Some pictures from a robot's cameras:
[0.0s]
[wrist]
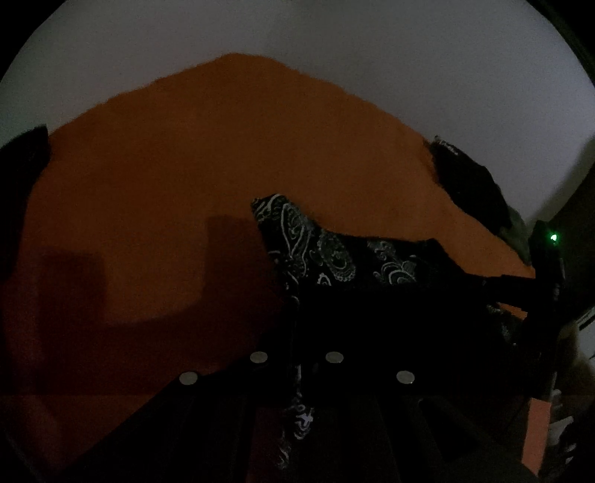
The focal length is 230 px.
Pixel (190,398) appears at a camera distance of 6.0 centimeters.
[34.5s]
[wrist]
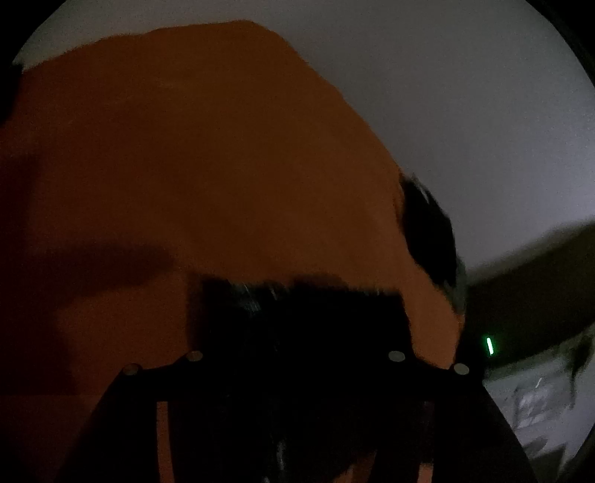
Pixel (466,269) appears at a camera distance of 114.5 centimeters.
